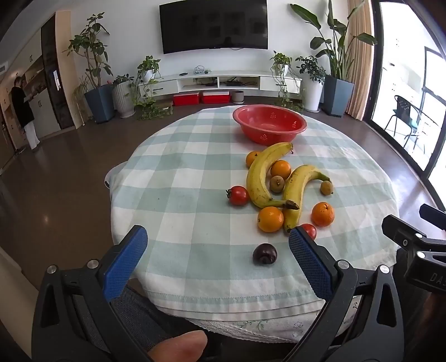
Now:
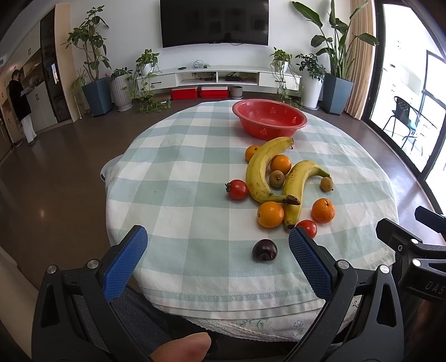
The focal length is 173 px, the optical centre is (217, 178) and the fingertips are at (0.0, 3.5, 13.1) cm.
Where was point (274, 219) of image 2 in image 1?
[274, 223]
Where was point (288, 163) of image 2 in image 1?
[287, 168]
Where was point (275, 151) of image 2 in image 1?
[275, 157]
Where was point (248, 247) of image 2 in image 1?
[248, 251]
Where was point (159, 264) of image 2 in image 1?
[163, 268]
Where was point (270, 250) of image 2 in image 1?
[270, 254]
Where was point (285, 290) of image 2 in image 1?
[285, 292]
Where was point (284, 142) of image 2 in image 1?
[284, 147]
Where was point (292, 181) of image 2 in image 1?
[292, 185]
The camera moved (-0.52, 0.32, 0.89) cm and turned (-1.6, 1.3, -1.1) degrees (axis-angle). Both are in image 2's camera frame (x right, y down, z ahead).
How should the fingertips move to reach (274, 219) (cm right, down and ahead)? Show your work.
Same point in image 1: (274, 223)
Lens distortion: small
Without the rotation = (274, 223) rotated by (1.6, -1.3, 1.1) degrees = (268, 219)
Disparity in x = 268 - 274 = -6 px, too small to triangulate
Depth by eye ~ 24.0 cm
Right of the camera ~ 8.4 cm
Down from the camera ~ 6.0 cm
Offset = (right, down, depth) - fingertips = (8.4, 6.0, 24.0) - (0.0, 3.5, 13.1) = (8.4, 2.5, 10.9) cm
Between the fingers? no
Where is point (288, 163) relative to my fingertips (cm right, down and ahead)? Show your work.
Same point in image 1: (287, 168)
Lens distortion: small
Without the rotation = (287, 168) rotated by (1.6, -1.3, 1.1) degrees = (283, 165)
Disparity in x = 283 - 288 = -5 px, too small to triangulate
Depth by eye ~ 32.5 cm
Right of the camera ~ 14.2 cm
Down from the camera ~ -3.0 cm
Offset = (right, down, depth) - fingertips = (14.2, -3.0, 32.5) - (0.0, 3.5, 13.1) = (14.2, -6.5, 19.4) cm
Between the fingers? no
